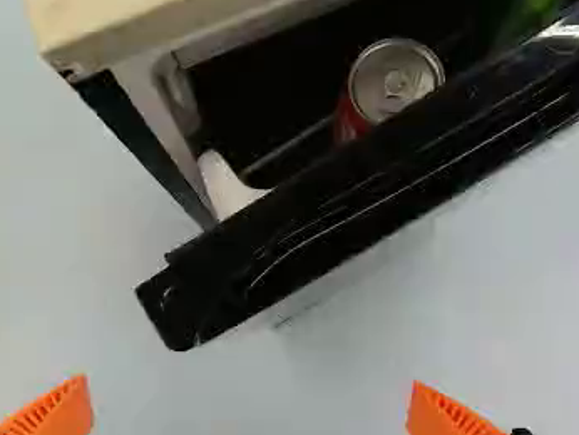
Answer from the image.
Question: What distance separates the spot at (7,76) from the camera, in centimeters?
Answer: 106.6 cm

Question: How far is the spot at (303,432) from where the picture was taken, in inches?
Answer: 32.6 in

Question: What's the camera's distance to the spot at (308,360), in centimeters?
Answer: 87.4 cm

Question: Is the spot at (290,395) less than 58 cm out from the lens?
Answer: no

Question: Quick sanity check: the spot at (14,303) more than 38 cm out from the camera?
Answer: yes

